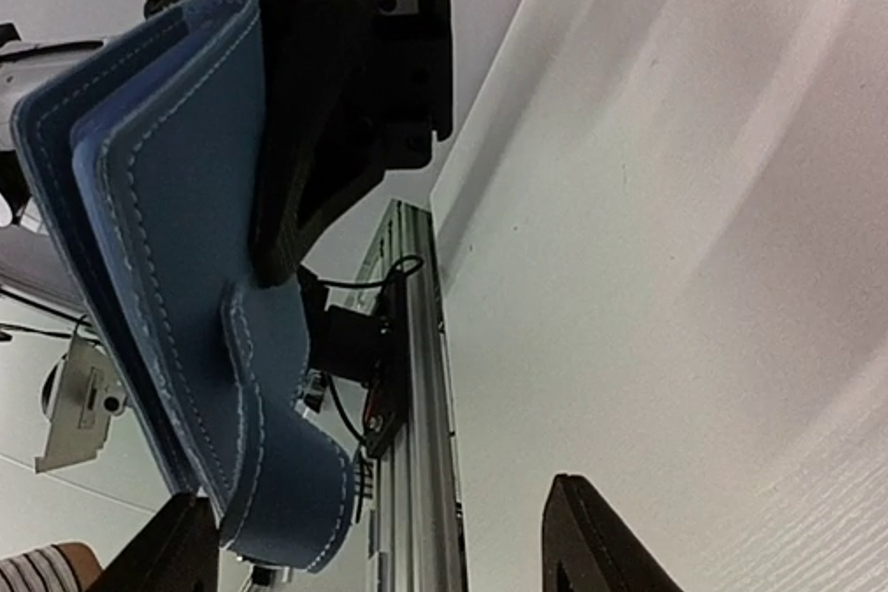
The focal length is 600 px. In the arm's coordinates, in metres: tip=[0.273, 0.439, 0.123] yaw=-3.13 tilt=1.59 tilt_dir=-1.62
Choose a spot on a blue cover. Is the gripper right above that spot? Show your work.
Blue cover: pixel (141, 143)
Where the gripper would land: (806, 568)
Error right in the image: about 0.046 m, after correcting for the viewing angle (in raw pixels, the point is left of the landing spot)
Error up in the image: about 0.013 m
Image right, in the arm's axes = (cos(yaw), sin(yaw)) = (cos(-3.13), sin(-3.13)) = (-1.000, -0.012)
Image up, in the arm's axes = (-sin(yaw), cos(yaw)) = (0.012, -1.000)
Move = error right * image right + error up * image up = 0.046 * (-1.000, -0.012) + 0.013 * (0.012, -1.000) = (-0.046, -0.014) m
Target = tip + move = (0.273, 0.439) + (-0.046, -0.014) = (0.227, 0.425) m
Distance to move = sqrt((-0.046)^2 + (-0.014)^2) = 0.048 m
Lined up (within 0.02 m)? 0.048 >= 0.02, so no
